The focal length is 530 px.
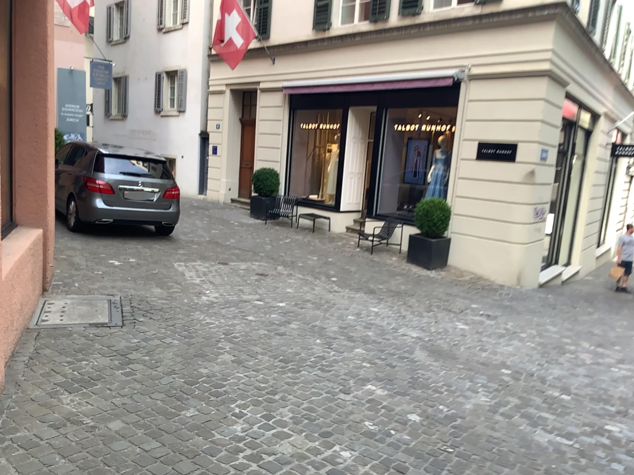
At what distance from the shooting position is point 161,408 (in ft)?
9.80

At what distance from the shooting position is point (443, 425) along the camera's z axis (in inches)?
129

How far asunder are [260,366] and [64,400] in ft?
4.46

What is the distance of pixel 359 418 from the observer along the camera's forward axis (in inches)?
126

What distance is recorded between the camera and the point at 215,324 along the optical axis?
15.5 feet

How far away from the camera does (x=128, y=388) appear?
10.5 ft

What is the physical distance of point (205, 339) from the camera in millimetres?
4297

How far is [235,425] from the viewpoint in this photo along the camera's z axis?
289 centimetres

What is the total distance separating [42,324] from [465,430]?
10.5 ft

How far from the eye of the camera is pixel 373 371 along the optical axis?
409cm

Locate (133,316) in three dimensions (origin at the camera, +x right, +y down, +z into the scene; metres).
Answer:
(-1.56, 0.69, 4.62)

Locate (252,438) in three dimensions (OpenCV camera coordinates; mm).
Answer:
(-312, 1055, 2781)

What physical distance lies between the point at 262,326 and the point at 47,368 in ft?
6.44

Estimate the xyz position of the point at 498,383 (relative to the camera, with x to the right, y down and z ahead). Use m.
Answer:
(1.51, 1.19, 4.29)

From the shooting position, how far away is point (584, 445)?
10.9ft
